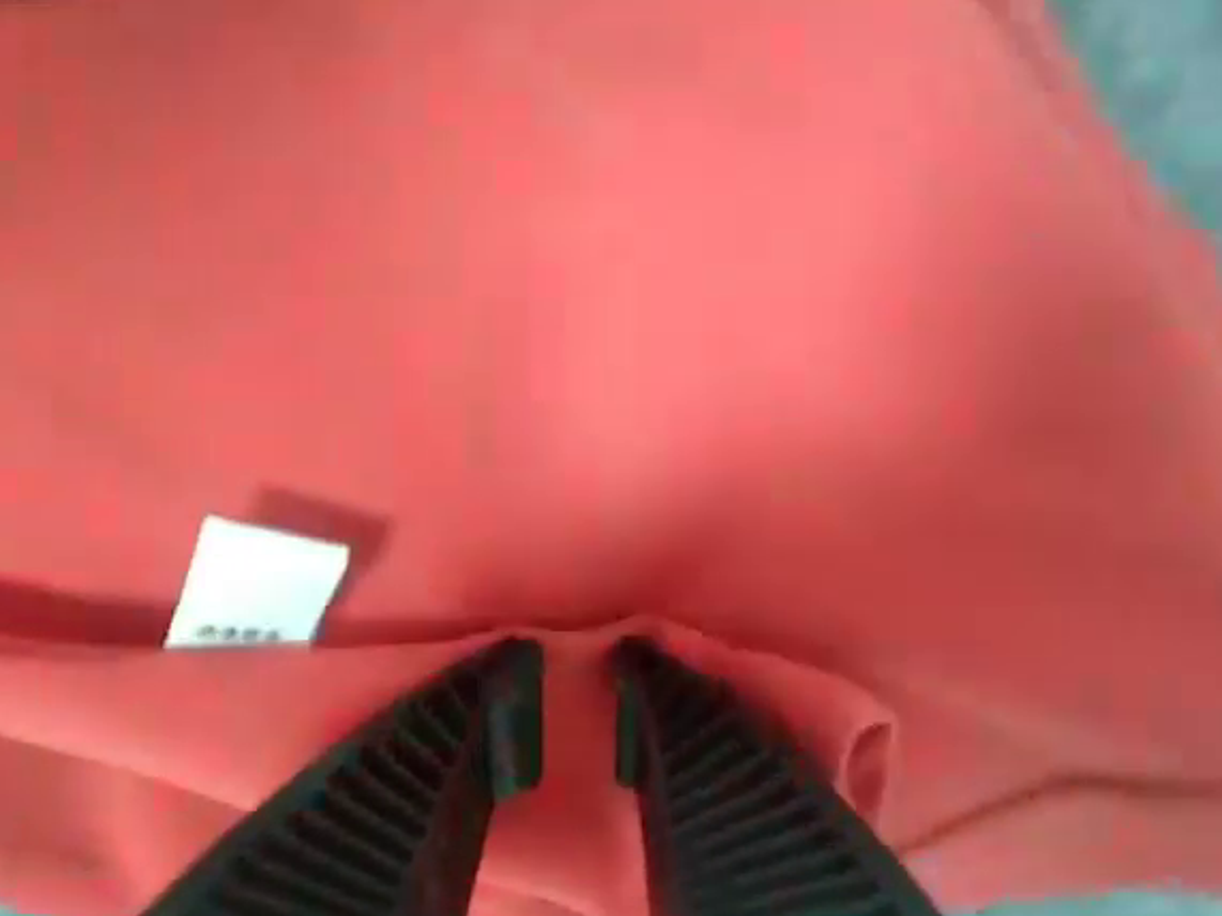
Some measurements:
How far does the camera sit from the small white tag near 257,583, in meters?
around 0.119 m
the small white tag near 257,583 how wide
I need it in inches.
around 0.6 in
